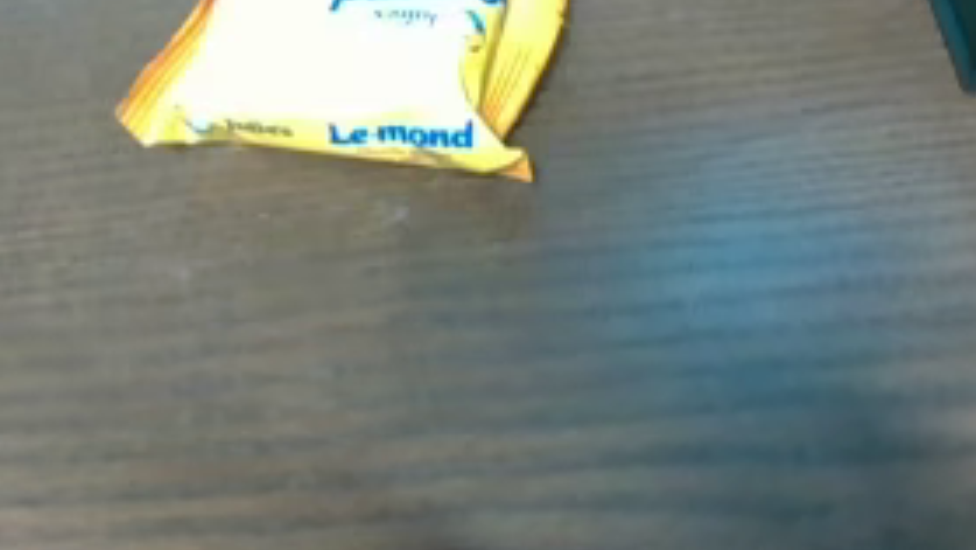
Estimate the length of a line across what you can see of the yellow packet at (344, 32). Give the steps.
Actual span ~ 7.1 cm
Endpoints: (189, 17), (547, 52)
Span in the image = sqrt((547 - 189)**2 + (52 - 17)**2) = 360 px
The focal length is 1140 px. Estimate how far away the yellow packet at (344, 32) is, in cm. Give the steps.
Depth = focal length * actual span / span in the image = 1140 * 7.1 / 360 = 22.5 cm
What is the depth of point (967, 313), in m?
0.210
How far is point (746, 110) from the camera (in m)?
0.235
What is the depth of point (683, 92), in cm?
23.9
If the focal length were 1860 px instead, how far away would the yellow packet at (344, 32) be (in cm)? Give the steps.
Depth = focal length * actual span / span in the image = 1860 * 7.1 / 360 = 36.7 cm
